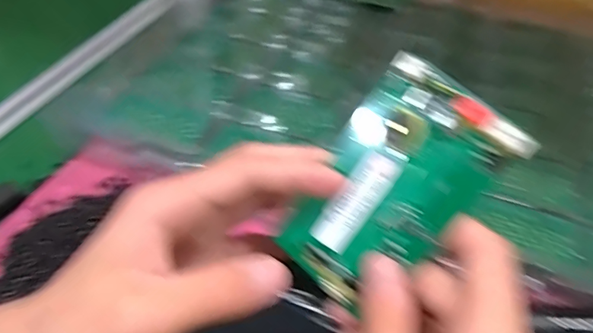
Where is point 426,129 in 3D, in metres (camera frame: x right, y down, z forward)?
(0.054, -0.016, 0.194)

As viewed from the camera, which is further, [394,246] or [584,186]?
[584,186]

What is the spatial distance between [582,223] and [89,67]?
567mm

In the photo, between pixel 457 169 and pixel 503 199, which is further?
pixel 503 199

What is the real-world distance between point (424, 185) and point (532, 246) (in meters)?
0.228

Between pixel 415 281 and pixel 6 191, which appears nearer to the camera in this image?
pixel 415 281

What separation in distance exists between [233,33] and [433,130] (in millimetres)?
483

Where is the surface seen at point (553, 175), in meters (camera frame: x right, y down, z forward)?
(0.241, 0.008, 0.433)

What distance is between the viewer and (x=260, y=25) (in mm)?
657

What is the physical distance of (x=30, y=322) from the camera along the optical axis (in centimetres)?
18.3

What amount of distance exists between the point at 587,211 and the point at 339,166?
0.311m

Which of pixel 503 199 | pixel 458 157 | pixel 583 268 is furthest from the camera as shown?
pixel 503 199

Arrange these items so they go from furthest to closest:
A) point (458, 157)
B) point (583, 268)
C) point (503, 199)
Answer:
1. point (503, 199)
2. point (583, 268)
3. point (458, 157)

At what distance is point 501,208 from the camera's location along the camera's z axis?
401 mm

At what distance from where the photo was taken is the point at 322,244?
214 millimetres

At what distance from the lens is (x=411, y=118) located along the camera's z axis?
0.195 m

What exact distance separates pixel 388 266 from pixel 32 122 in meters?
0.455

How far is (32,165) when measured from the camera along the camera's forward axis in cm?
46.8

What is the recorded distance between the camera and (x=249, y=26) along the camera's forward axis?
0.650 meters

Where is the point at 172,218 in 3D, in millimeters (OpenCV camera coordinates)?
(-49, 21, 184)

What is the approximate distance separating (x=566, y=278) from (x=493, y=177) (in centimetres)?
21.8

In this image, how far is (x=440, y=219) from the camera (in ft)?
0.643

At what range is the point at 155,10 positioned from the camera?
66.6cm
